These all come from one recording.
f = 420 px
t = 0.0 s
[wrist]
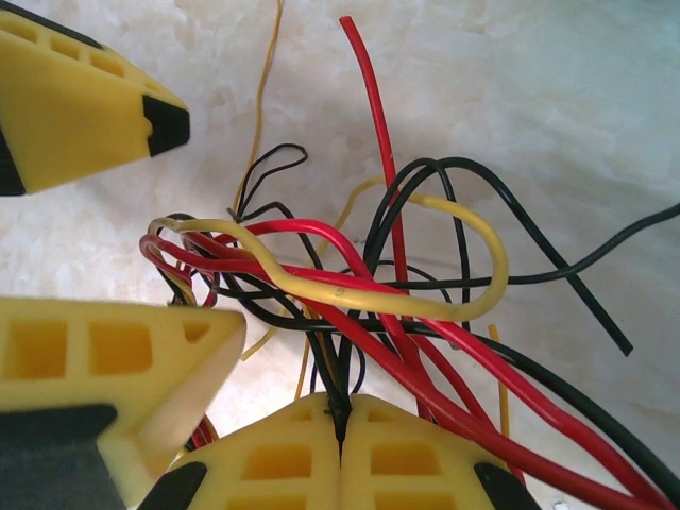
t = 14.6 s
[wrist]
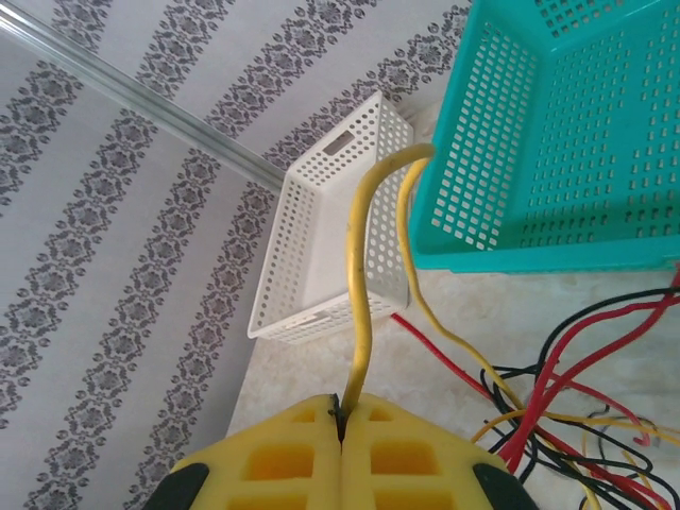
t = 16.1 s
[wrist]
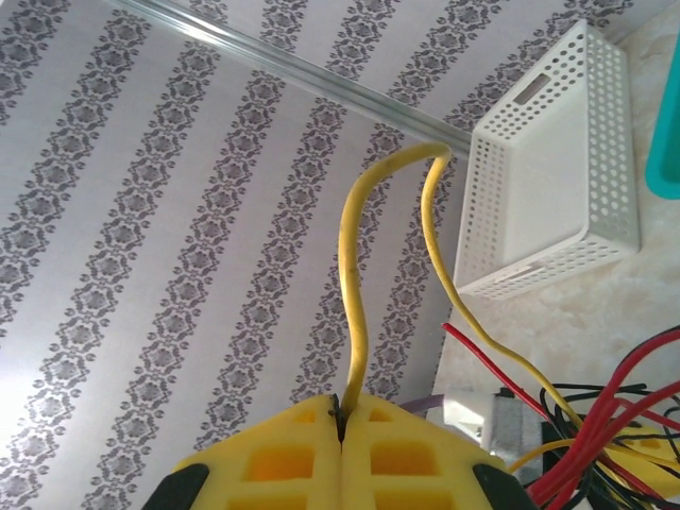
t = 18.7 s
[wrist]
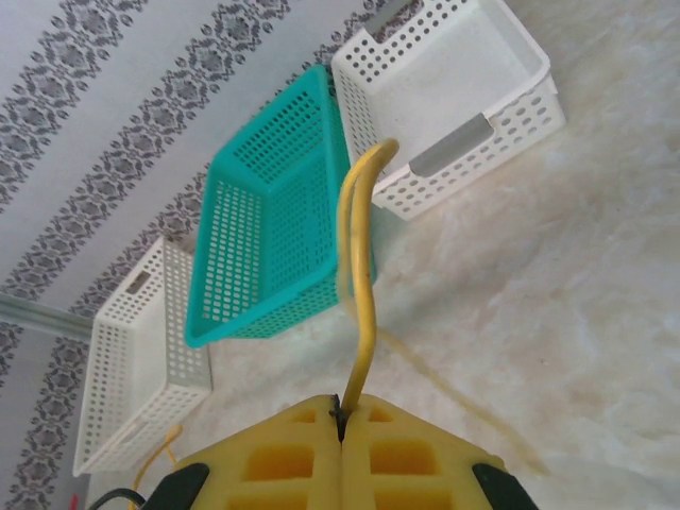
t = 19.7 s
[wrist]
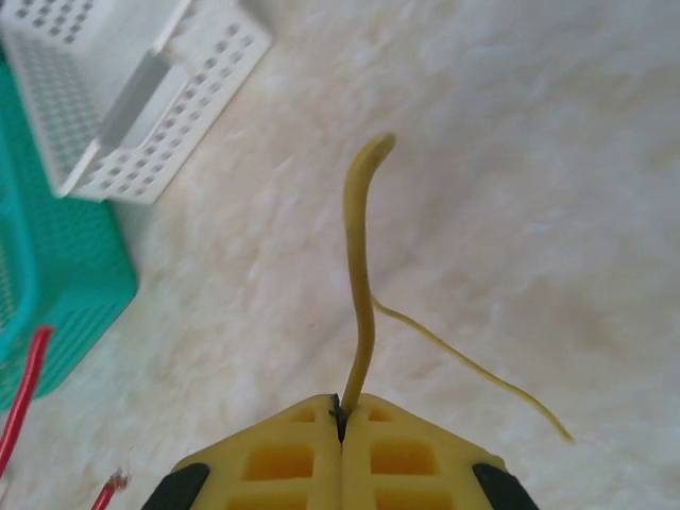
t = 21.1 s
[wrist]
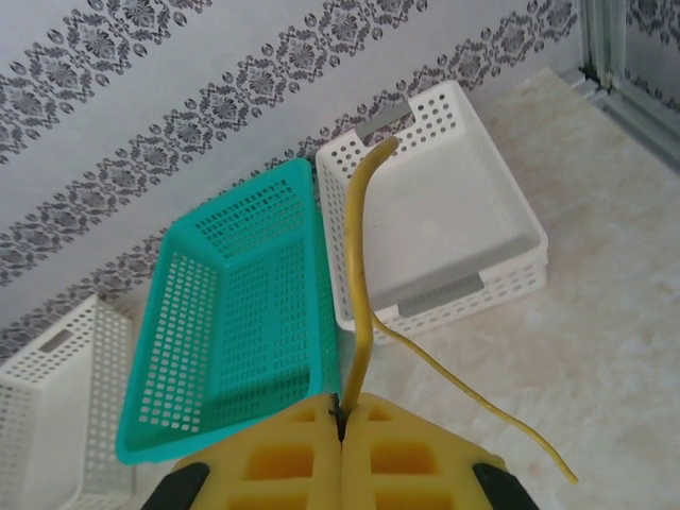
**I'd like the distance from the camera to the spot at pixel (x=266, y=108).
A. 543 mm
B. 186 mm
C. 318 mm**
A

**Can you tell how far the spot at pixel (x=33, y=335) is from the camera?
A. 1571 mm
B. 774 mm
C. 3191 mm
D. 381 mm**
B

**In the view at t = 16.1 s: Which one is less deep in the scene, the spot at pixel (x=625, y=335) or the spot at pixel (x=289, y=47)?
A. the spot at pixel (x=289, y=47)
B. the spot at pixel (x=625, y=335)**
B

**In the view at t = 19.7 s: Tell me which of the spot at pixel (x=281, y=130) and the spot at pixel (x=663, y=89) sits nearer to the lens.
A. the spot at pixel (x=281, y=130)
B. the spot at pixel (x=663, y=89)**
B

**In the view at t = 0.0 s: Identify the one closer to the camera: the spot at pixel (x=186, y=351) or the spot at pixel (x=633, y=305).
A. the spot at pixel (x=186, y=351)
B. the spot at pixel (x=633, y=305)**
A

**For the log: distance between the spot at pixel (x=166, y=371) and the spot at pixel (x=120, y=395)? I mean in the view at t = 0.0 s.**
8 mm

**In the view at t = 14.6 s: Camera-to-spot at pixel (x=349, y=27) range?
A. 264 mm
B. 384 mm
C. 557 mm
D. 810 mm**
C

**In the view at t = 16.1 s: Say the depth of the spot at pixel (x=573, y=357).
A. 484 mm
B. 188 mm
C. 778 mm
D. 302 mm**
A

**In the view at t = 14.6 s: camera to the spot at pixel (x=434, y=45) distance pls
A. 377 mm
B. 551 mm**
B

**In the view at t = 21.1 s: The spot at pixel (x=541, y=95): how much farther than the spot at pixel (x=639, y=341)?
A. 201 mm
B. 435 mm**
A

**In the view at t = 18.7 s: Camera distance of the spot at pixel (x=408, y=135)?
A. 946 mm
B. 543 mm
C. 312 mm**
B

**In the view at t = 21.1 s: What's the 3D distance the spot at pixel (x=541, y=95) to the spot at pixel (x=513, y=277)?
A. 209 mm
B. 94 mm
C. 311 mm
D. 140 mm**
C

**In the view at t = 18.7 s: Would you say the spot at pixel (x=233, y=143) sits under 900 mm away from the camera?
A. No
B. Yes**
B

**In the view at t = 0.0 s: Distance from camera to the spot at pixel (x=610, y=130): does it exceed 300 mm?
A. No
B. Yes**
A

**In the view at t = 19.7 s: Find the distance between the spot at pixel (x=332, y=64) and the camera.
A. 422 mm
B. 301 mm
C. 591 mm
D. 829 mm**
B

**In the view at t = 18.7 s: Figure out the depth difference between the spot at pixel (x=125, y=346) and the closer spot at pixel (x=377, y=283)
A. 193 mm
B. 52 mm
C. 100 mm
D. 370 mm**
D

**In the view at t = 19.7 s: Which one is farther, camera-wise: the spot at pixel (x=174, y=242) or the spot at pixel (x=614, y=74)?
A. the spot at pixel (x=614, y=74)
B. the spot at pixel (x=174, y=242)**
B

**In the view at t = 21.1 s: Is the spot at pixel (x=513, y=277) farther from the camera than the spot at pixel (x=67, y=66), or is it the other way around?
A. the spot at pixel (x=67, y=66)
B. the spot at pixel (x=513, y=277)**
A

